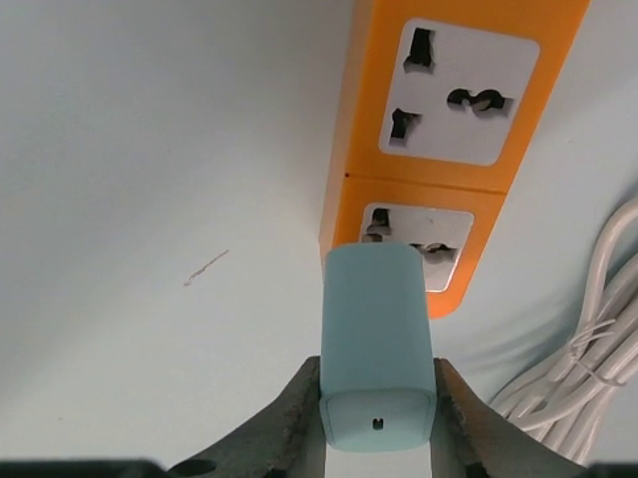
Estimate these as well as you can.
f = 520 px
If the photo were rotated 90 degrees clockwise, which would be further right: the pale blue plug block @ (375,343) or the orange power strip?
the orange power strip
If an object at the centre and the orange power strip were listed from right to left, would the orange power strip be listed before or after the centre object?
before
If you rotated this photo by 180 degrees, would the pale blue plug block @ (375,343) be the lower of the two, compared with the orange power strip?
no
